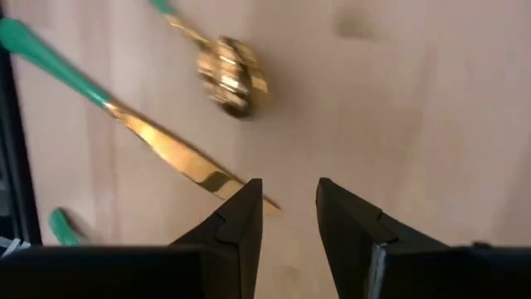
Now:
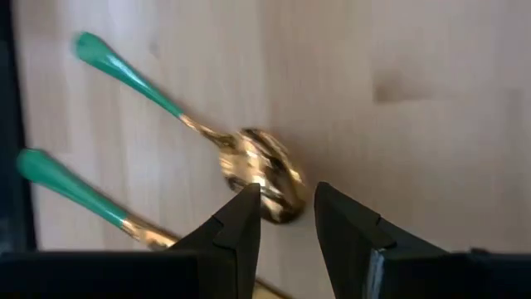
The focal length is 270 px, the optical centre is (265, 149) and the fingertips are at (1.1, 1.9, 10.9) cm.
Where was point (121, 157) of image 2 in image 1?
[106, 45]
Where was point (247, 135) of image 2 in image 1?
[224, 43]
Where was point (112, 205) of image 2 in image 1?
[95, 88]
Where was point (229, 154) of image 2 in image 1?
[207, 55]
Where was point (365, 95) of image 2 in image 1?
[328, 28]
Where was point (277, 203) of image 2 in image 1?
[242, 99]
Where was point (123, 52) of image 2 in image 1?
out of view
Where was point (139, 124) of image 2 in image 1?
[126, 16]
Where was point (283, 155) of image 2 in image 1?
[254, 65]
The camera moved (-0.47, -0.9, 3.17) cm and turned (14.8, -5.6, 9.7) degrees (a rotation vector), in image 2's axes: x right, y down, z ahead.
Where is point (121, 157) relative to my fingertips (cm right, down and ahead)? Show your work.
Match in image 1: (106, 45)
Lens distortion: small
With the camera's turn undone = (106, 45) rotated by (-14.8, 5.6, -9.7) degrees = (138, 145)
Shift in x = 138 − 121 = 17 px
Pixels from centre = 138 − 265 = -127 px
Depth = (focal length × move right − pixels from centre × move ahead) ÷ shift = (270 × (-0.47) − (-127) × 3.17) ÷ 17 = (-126.9 − (-402.59)) ÷ 17 = 275.69 ÷ 17 = 16.2 cm
Right of the camera = (x − centre x) × depth ÷ focal length = (121 − 265) × 16.2 ÷ 270 = -8.6 cm
Down from the camera = (y − centre y) × depth ÷ focal length = (157 − 149) × 16.2 ÷ 270 = 0.5 cm
From the fingertips = (right, down, depth) − fingertips = (-8.6, 0.5, 16.2) − (1.1, 1.9, 10.9) = (-9.7, -1.4, 5.3) cm
Between the fingers? no
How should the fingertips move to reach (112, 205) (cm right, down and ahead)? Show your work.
Match in image 1: (95, 88)
Lens distortion: small
With the camera's turn undone = (95, 88) rotated by (-14.8, 5.6, -9.7) degrees = (130, 185)
Shift in y = 185 − 205 = -20 px
Pixels from centre = 185 − 149 = 36 px
Depth = (focal length × move down − pixels from centre × move ahead) ÷ shift = (270 × (-0.9) − 36 × 3.17) ÷ (-20) = (-243 − 114.12) ÷ (-20) = -357.12 ÷ (-20) = 17.9 cm
Right of the camera = (x − centre x) × depth ÷ focal length = (112 − 265) × 17.9 ÷ 270 = -10.1 cm
Down from the camera = (y − centre y) × depth ÷ focal length = (205 − 149) × 17.9 ÷ 270 = 3.7 cm
From the fingertips = (right, down, depth) − fingertips = (-10.1, 3.7, 17.9) − (1.1, 1.9, 10.9) = (-11.2, 1.8, 7.0) cm
Between the fingers? no
